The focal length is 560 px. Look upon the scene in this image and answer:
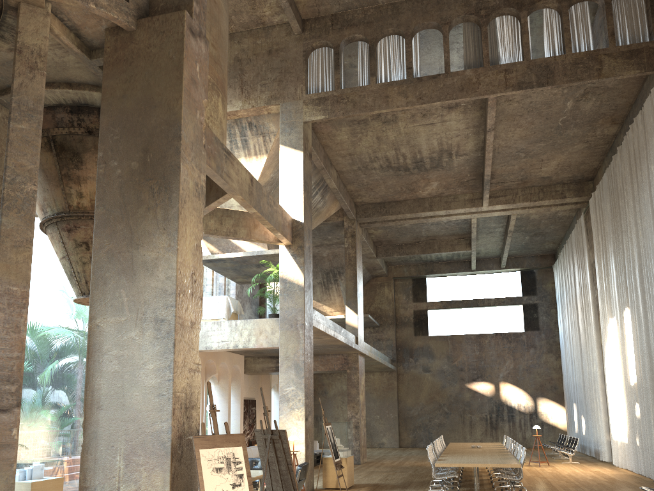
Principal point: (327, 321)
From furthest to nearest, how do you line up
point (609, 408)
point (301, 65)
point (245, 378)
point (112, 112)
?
point (245, 378) → point (609, 408) → point (301, 65) → point (112, 112)

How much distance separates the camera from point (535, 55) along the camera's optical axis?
750 inches

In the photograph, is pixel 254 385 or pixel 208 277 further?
pixel 254 385

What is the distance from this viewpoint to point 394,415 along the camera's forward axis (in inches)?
1116

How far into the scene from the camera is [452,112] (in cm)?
1445

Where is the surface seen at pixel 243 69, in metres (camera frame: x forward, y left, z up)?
(14.37, 2.13, 6.45)

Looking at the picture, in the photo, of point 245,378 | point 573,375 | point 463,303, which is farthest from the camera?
point 463,303

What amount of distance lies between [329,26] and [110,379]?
11.4 m

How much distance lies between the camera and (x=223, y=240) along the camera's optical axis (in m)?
16.4

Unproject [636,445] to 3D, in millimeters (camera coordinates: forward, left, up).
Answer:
(14900, -8214, -3283)

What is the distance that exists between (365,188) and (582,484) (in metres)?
11.4

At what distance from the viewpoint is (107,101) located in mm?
6720

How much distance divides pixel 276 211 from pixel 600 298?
1164 centimetres

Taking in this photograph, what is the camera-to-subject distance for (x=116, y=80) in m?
6.73

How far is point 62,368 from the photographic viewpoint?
49.3 m

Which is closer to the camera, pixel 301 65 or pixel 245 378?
pixel 301 65

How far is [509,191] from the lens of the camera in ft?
64.0

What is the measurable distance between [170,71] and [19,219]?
2.41 metres

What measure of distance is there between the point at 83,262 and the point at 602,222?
14907 mm

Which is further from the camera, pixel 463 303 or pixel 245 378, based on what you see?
pixel 463 303

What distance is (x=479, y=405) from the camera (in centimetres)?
2771

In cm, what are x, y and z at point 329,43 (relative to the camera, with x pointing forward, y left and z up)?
(1395, -7, 690)

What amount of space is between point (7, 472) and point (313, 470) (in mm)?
8175
